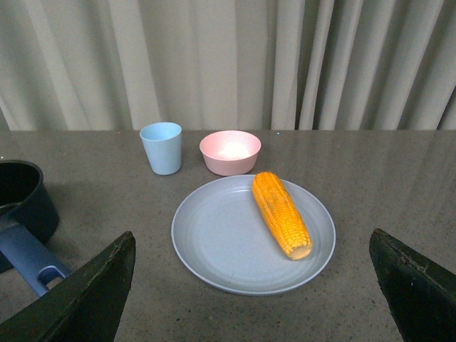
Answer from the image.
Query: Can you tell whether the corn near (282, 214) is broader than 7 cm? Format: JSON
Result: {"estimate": false}
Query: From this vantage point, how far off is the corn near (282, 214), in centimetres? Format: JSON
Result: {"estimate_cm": 38.4}
